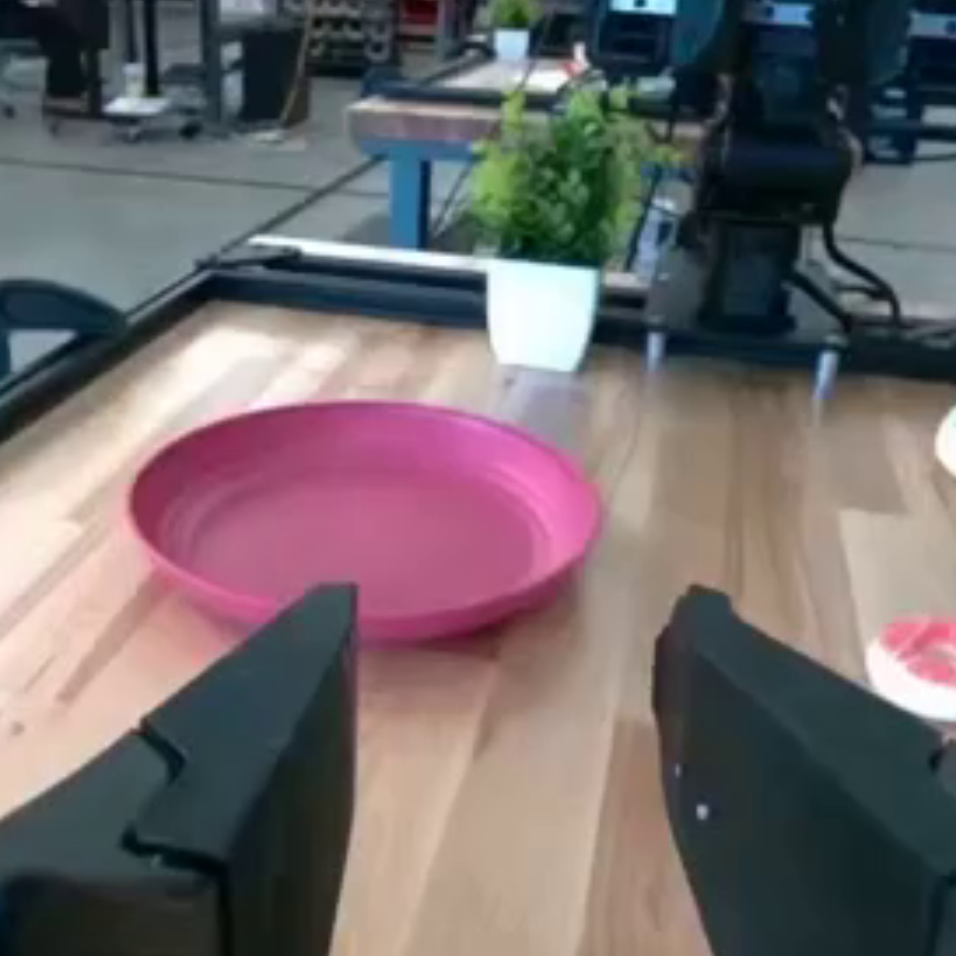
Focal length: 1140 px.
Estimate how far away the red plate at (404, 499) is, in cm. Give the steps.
Actual size: about 19.6 cm
Edge pixels: (134, 521), (600, 521)
Size in pixels = 600 - 134 = 466 px
Depth = focal length * actual size / size in pixels = 1140 * 19.6 / 466 = 47.9 cm
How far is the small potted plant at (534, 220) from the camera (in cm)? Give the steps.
Actual size: about 8.8 cm
Edge pixels: (475, 196), (611, 252)
Size in pixels = sqrt((611 - 475)^2 + (252 - 196)^2) = 147 px
Depth = focal length * actual size / size in pixels = 1140 * 8.8 / 147 = 68.2 cm
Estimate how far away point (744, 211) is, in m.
0.701
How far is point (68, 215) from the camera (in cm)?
486.8
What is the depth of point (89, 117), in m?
5.368
